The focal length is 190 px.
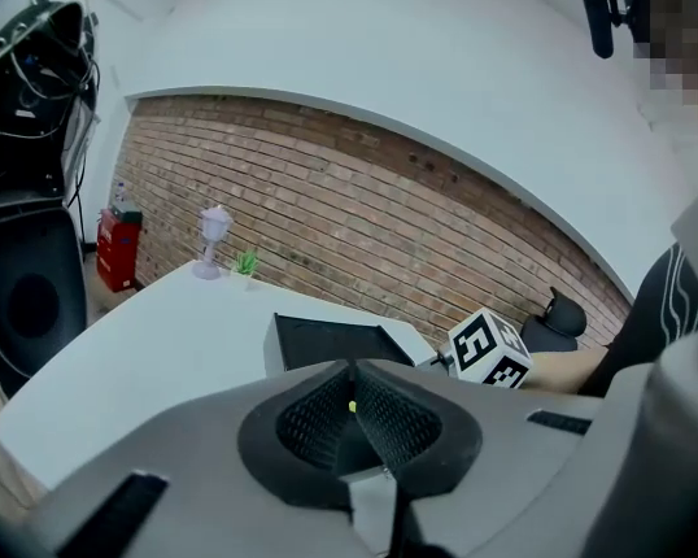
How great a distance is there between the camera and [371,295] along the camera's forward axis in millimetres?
824

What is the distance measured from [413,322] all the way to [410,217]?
448 mm

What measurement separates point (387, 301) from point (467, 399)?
30.32 inches

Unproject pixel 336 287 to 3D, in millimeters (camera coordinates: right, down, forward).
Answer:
(-53, 36, 834)

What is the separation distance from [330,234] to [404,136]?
0.509 m

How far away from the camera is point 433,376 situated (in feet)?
0.283

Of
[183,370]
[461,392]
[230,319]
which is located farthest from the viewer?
[230,319]

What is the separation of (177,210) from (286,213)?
2.257 ft

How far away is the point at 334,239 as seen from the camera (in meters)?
0.793

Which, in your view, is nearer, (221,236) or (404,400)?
(404,400)

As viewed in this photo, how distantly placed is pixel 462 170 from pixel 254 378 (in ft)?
3.082

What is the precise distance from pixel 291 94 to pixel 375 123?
0.358 meters

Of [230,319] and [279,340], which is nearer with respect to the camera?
[279,340]

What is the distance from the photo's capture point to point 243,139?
72.7 centimetres

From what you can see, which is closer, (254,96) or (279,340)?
(279,340)

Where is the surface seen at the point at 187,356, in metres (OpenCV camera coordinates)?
(-0.242, 0.120, 0.237)

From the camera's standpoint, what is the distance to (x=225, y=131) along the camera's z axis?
0.721 m

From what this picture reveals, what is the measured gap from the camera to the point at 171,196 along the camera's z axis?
0.820 metres

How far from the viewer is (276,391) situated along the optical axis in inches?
2.93

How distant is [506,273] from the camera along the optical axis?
733mm

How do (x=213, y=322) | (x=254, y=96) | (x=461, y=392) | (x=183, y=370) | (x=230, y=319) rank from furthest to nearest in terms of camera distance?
(x=254, y=96) > (x=230, y=319) > (x=213, y=322) > (x=183, y=370) > (x=461, y=392)

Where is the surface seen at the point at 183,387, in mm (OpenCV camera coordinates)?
(-215, 145, 194)

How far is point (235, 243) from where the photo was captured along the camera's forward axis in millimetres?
844
